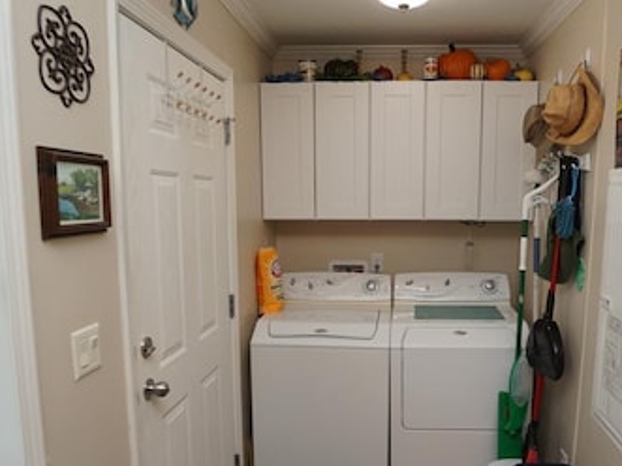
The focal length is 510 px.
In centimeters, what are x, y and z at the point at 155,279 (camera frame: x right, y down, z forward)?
(-48, 15, 169)

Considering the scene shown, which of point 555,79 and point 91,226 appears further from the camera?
point 555,79

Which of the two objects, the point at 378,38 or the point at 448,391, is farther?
the point at 378,38

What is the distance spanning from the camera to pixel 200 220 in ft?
6.72

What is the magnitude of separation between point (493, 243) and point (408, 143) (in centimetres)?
83

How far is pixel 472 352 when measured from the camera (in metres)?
2.33

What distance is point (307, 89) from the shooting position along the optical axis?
291 centimetres

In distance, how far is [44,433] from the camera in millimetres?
1133

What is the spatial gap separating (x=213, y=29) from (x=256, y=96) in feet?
2.23

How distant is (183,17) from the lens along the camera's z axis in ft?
6.18

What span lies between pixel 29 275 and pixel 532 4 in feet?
7.52

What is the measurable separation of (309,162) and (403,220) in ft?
2.17

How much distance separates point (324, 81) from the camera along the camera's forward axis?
2924 millimetres

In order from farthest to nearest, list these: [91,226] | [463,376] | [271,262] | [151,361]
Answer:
[271,262], [463,376], [151,361], [91,226]

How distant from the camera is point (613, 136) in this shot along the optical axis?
1708 millimetres

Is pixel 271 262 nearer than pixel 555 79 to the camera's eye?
No

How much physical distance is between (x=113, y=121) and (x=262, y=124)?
61.0 inches

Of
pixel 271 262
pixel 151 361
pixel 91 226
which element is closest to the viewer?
pixel 91 226

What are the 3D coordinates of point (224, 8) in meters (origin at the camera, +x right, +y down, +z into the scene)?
(-0.34, -0.94, 2.34)

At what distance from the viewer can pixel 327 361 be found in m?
2.45

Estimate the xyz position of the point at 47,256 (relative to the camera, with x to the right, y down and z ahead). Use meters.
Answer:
(-0.55, 0.06, 1.19)

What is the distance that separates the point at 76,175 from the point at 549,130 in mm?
1818

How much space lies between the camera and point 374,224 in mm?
3197
